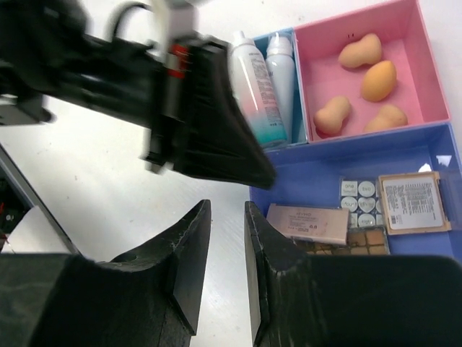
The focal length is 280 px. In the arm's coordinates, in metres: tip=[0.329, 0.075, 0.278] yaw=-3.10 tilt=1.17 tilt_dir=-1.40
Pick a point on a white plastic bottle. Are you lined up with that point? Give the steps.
White plastic bottle: pixel (250, 81)
Where the gripper would land if lowered vertically: (292, 235)
Offset right in the image ~ -0.026 m
Offset up in the image ~ 0.175 m
Image right, in the arm's axes = (cos(yaw), sin(yaw)) = (cos(-3.10), sin(-3.10)) = (-0.999, -0.042)
Image up, in the arm's axes = (-sin(yaw), cos(yaw)) = (0.042, -0.999)
Move = offset right * image right + offset up * image up = -0.026 * (-0.999, -0.042) + 0.175 * (0.042, -0.999) = (0.033, -0.174) m
Target = tip + move = (0.329, 0.075) + (0.033, -0.174) = (0.362, -0.099) m
Distance to move = sqrt(0.033**2 + (-0.174)**2) = 0.177 m
Lined up (within 0.02 m)? 0.177 >= 0.02, so no
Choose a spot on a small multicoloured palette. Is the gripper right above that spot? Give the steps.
Small multicoloured palette: pixel (359, 198)
Where the gripper would land if lowered vertically: (292, 235)
Offset right in the image ~ 0.089 m
Offset up in the image ~ 0.043 m
Image right, in the arm's axes = (cos(yaw), sin(yaw)) = (cos(-3.10), sin(-3.10)) = (-0.999, -0.042)
Image up, in the arm's axes = (-sin(yaw), cos(yaw)) = (0.042, -0.999)
Move = offset right * image right + offset up * image up = 0.089 * (-0.999, -0.042) + 0.043 * (0.042, -0.999) = (-0.087, -0.047) m
Target = tip + move = (0.329, 0.075) + (-0.087, -0.047) = (0.242, 0.028) m
Distance to move = sqrt((-0.087)**2 + (-0.047)**2) = 0.099 m
Lined up (within 0.02 m)? 0.099 >= 0.02, so no
